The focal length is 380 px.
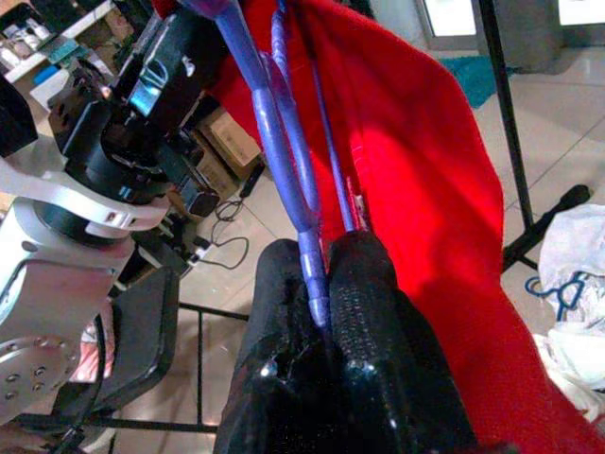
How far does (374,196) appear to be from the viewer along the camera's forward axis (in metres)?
0.157

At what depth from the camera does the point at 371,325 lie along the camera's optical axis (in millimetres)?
61

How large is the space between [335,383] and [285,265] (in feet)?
0.084

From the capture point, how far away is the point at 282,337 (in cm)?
6.2

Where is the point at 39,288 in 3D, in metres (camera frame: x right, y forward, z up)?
(-0.135, 0.191, -0.033)

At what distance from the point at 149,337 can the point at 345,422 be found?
914 millimetres

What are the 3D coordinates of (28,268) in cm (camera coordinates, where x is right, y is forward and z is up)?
(-13.5, 18.3, -2.2)

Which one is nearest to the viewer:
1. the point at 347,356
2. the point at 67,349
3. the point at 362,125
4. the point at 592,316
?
the point at 347,356

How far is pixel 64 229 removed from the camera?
19.1 centimetres

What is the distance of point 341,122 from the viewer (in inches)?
6.37

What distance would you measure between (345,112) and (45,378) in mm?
218

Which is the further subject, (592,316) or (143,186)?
(592,316)

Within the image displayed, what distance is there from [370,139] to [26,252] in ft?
0.560

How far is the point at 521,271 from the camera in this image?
0.892 metres

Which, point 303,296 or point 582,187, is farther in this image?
point 582,187

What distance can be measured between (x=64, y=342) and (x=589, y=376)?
2.686 ft

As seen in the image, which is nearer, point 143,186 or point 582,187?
point 143,186

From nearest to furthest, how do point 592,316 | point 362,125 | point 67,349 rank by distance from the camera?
point 362,125 → point 67,349 → point 592,316

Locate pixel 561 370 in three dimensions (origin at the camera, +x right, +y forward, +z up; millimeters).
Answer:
(477, 707, -275)

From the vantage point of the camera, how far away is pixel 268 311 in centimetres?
6.8

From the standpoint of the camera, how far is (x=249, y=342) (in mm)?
65

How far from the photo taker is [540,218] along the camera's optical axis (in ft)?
3.107

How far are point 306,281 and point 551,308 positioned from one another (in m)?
0.915
